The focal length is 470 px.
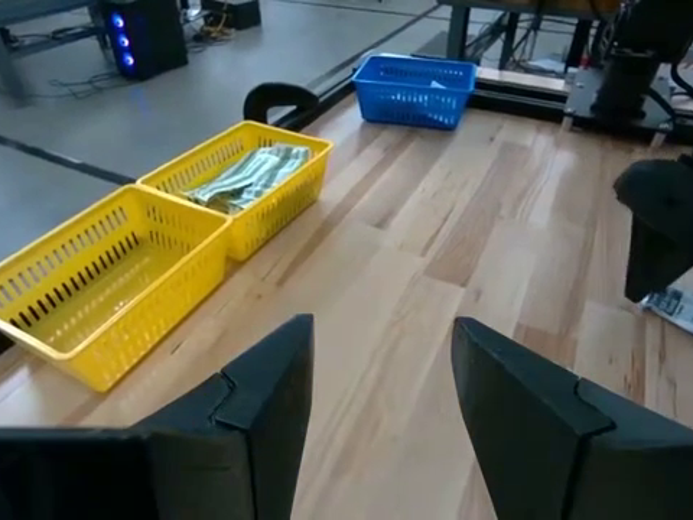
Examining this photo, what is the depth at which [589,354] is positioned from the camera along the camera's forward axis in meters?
0.329

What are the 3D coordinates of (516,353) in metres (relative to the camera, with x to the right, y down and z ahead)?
(0.031, 0.017, 0.085)

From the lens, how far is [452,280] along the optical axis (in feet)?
1.284

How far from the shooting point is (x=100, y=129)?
2658 mm

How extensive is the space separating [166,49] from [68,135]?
115.1 centimetres

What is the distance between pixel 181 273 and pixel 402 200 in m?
0.250

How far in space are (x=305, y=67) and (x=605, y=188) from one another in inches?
131.31

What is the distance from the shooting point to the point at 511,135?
616mm

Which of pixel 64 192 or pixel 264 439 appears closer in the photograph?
pixel 264 439

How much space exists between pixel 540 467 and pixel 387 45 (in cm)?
418.8

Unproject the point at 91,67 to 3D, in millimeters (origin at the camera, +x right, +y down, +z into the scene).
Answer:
(-1896, -1434, 3464)

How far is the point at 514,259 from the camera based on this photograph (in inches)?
16.30

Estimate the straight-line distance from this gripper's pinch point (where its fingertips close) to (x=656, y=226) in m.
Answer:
0.234

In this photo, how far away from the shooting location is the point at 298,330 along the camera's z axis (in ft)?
0.317

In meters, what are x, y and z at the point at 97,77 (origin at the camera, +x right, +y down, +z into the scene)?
(-1.794, -1.315, 3.355)

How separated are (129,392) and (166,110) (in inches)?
115.17

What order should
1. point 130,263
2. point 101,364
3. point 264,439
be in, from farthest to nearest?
point 130,263, point 101,364, point 264,439

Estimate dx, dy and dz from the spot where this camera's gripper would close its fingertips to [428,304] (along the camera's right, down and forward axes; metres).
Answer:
(0.054, 0.015, 0.260)

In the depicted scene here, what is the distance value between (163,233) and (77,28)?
3.734 m

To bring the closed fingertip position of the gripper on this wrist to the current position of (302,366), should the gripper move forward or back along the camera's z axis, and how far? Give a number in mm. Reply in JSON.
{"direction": "back", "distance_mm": 23}

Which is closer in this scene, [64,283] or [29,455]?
[29,455]

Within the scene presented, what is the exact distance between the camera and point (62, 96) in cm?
305.5

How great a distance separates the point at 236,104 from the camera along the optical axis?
9.647ft

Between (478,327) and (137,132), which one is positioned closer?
(478,327)

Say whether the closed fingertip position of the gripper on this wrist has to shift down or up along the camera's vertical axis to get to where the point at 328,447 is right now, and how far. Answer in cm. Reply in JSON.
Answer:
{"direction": "down", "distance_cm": 9.0}

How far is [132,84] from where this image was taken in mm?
3222

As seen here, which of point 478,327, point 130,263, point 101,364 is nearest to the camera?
point 478,327
